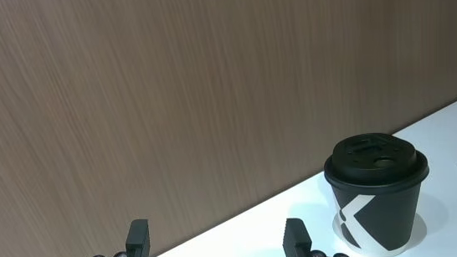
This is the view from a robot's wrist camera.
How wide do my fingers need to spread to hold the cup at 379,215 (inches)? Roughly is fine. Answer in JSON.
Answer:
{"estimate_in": 3}
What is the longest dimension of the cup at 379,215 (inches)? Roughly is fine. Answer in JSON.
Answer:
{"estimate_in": 5}
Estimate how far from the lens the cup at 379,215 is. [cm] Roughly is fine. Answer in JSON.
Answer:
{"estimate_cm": 30}
